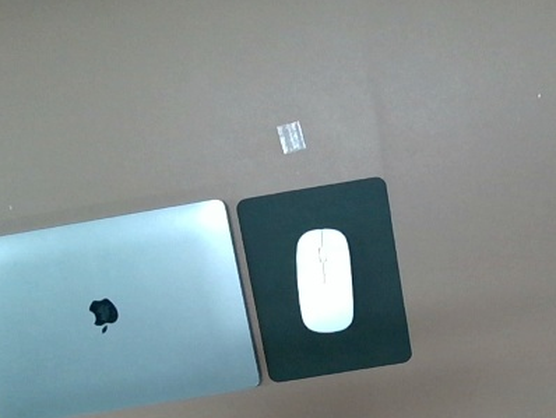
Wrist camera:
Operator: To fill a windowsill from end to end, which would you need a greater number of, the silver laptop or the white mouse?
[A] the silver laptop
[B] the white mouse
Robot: B
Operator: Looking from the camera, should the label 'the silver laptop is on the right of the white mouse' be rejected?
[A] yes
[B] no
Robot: A
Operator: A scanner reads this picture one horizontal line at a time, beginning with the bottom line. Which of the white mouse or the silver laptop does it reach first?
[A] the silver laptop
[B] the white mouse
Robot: A
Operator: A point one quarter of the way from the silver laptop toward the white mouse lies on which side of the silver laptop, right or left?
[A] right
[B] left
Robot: A
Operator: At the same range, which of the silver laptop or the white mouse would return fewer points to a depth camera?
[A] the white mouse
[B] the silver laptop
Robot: A
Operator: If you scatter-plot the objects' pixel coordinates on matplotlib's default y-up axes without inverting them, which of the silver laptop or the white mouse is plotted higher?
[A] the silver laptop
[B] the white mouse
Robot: A
